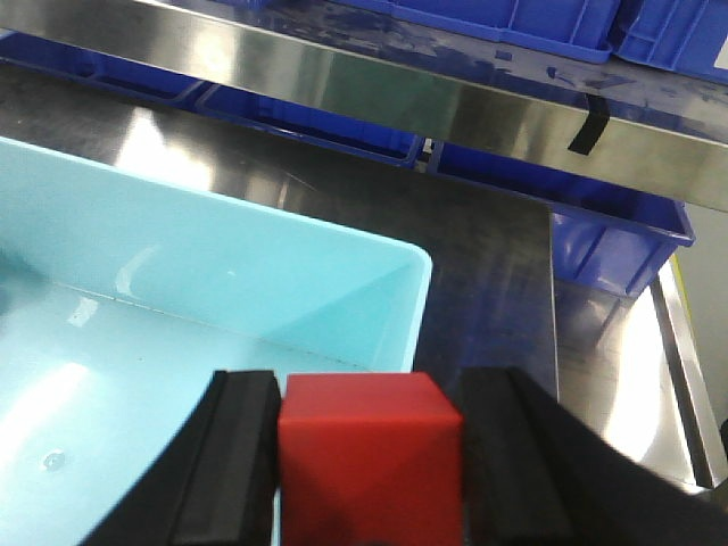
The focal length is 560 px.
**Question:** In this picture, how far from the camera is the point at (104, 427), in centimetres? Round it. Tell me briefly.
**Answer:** The point at (104, 427) appears at a camera distance of 30 cm.

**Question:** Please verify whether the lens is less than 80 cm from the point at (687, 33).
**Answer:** yes

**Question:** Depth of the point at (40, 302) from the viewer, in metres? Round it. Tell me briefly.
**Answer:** The point at (40, 302) appears at a camera distance of 0.35 m.

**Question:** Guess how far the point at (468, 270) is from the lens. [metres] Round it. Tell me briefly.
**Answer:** The estimated depth of the point at (468, 270) from the camera is 0.44 m.

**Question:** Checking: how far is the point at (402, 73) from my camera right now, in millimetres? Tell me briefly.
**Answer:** From the lens, the point at (402, 73) is about 468 mm away.

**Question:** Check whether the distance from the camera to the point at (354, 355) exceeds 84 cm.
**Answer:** no

